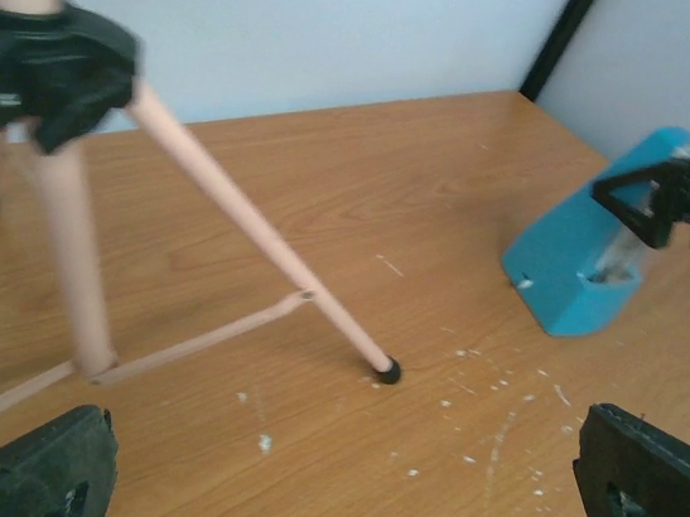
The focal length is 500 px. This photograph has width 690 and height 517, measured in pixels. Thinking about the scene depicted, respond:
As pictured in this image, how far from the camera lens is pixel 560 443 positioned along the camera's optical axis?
406 mm

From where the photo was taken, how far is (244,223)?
23.4 centimetres

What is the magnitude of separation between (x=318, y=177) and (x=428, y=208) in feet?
0.434

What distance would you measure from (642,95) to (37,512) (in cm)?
90.6

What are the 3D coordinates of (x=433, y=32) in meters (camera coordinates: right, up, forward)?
(0.123, 0.317, 0.687)

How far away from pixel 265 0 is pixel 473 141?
0.347 metres

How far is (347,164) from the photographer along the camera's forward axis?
1.952 feet

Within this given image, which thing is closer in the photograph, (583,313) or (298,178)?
(583,313)

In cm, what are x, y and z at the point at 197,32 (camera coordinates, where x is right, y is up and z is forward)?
(-15.4, 23.7, 50.9)

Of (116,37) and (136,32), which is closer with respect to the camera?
(116,37)

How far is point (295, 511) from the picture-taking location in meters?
0.321

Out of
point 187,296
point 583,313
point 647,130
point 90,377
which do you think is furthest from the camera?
point 647,130

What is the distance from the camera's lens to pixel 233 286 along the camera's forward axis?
43.0cm

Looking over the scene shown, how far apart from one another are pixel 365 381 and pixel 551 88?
2.374 feet

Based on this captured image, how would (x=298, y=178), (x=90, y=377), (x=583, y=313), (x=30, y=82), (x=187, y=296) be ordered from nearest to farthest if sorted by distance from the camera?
1. (x=30, y=82)
2. (x=90, y=377)
3. (x=187, y=296)
4. (x=583, y=313)
5. (x=298, y=178)

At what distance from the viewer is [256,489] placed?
1.061 ft

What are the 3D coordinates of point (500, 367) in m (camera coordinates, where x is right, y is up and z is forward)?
(0.139, -0.098, 0.444)

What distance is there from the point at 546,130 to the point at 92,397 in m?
0.745

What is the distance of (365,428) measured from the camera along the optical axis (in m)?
0.373

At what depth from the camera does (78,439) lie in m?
0.082

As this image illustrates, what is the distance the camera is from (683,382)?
0.490m

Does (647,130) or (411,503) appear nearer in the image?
(411,503)

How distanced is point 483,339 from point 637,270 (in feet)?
0.533
